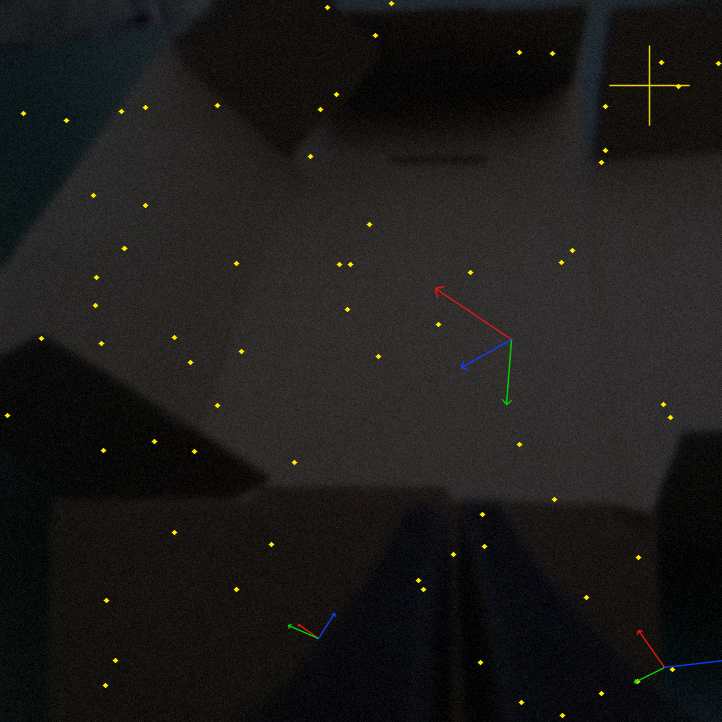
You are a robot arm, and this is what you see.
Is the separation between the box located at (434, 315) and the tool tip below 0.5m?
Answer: yes
